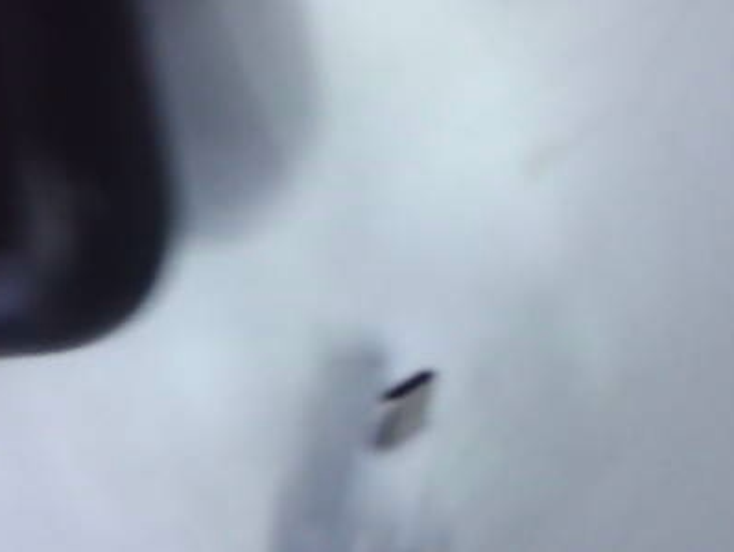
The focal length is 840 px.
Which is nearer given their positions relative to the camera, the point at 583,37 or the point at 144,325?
the point at 583,37

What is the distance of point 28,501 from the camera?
5.25 inches

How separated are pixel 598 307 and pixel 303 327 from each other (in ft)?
0.125

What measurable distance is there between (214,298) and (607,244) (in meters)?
0.052

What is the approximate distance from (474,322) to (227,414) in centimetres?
3.8

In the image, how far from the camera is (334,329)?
0.356 ft

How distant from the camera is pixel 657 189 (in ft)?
0.298

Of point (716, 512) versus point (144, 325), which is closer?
point (716, 512)

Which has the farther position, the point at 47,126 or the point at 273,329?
the point at 273,329

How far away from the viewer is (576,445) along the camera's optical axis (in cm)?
9.9

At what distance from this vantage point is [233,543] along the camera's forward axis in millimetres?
120

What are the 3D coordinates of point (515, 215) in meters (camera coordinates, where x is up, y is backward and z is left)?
(0.007, -0.097, -0.017)

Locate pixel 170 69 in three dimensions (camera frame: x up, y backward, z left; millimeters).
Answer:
(27, -111, 26)

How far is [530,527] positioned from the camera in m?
0.103

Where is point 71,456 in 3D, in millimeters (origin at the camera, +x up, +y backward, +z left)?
(-27, -129, 44)

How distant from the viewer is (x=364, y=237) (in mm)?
105

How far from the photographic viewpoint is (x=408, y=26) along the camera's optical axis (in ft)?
0.322

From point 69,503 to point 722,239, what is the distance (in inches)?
3.96

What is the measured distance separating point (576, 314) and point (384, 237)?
0.025 metres

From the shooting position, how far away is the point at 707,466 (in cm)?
9.4

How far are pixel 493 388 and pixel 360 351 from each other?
18mm
